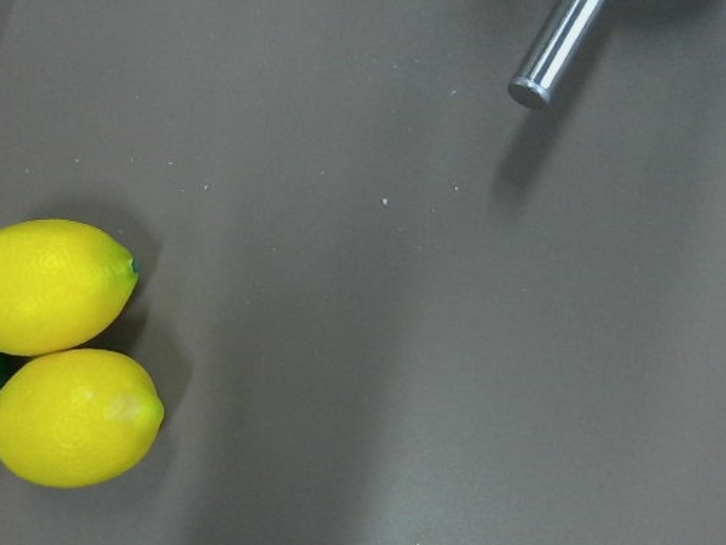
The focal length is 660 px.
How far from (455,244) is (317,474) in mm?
139

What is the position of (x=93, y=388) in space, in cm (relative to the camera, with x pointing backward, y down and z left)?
(-30.7, 5.4, 12.6)

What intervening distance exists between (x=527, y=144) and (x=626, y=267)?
78 mm

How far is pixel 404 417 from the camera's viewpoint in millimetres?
338

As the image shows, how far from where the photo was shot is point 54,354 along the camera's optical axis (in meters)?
0.322

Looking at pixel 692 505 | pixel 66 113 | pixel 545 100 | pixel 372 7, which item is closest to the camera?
pixel 545 100

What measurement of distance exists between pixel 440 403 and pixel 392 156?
12.9cm

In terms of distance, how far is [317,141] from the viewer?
34.9cm

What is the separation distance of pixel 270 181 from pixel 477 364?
0.144 meters

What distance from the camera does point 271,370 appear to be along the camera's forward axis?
0.349 meters

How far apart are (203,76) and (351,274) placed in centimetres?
13.6

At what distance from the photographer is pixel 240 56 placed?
0.356m

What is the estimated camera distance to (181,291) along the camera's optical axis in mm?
357

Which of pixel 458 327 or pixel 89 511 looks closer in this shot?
pixel 458 327

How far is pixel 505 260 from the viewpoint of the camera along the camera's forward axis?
33.3 centimetres

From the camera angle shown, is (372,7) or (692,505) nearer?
(692,505)

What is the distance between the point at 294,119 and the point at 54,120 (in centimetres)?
13.9

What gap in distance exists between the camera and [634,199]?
1.067 feet

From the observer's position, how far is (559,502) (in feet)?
1.071

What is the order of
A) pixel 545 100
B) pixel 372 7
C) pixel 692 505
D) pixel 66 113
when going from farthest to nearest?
pixel 66 113, pixel 372 7, pixel 692 505, pixel 545 100

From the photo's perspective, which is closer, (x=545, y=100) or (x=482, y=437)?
(x=545, y=100)

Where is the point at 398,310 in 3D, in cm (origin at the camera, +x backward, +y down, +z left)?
(-34.0, 1.9, -1.8)

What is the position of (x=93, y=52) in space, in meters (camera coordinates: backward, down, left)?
(-0.368, -0.124, 0.151)
